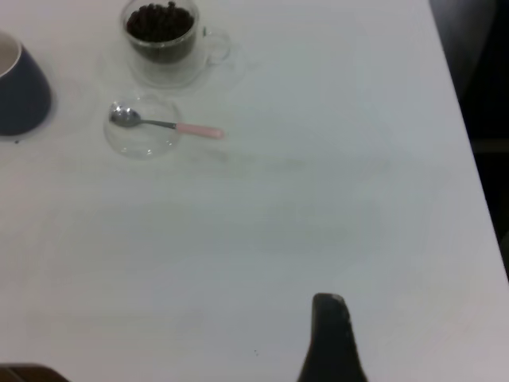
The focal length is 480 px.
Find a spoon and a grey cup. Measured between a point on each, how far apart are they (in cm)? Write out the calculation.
Spoon: at (124, 117), depth ≈ 55.7 cm
Grey cup: at (25, 93), depth ≈ 50.9 cm
Difference in the image plane ≈ 9.1 cm
Depth difference = 55.7 − 50.9 = 4.8 cm
Total distance = √(difference in the image plane² + depth difference²) = √(9.1² + 4.8²) = 10.3 cm
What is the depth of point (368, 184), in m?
0.526
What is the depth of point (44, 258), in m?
0.480
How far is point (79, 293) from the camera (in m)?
0.464
